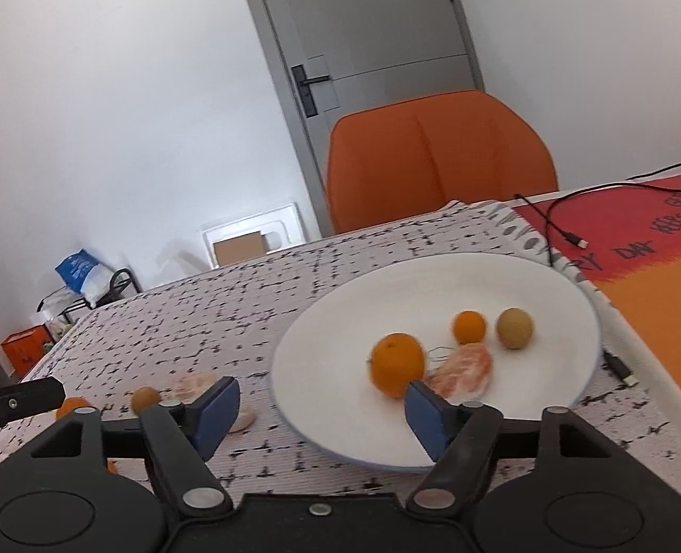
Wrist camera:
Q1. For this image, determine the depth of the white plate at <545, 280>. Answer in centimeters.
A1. 24.8

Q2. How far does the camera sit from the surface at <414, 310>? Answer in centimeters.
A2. 30.1

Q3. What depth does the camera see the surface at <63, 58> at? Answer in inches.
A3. 54.1

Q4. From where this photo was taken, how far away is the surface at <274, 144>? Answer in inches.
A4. 65.0

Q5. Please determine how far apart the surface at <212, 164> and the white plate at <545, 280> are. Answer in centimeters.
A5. 167.9

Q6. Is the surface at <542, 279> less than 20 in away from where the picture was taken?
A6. yes

